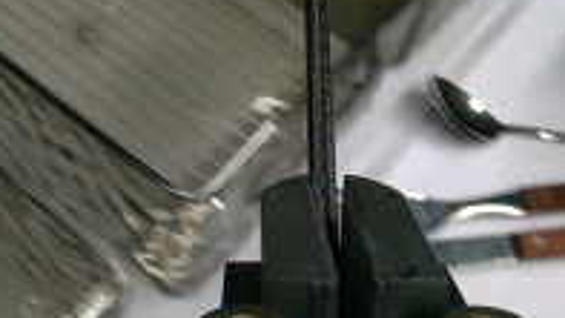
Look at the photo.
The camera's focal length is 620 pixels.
Calculate the distance from pixel (73, 227) to pixel (242, 273). I need it in cm. Number only.

18.0

Now determine: pixel (488, 84) or pixel (546, 305), which is farther from the camera?

pixel (488, 84)

I'd like the distance from the camera to pixel (73, 227). I need it in cm. Number only.

24.9

I'm checking: pixel (187, 133) further than 56 cm from the camera? (Y/N)

N.

i need the depth for pixel (144, 38)
I need it in cm. Number only.

31.6

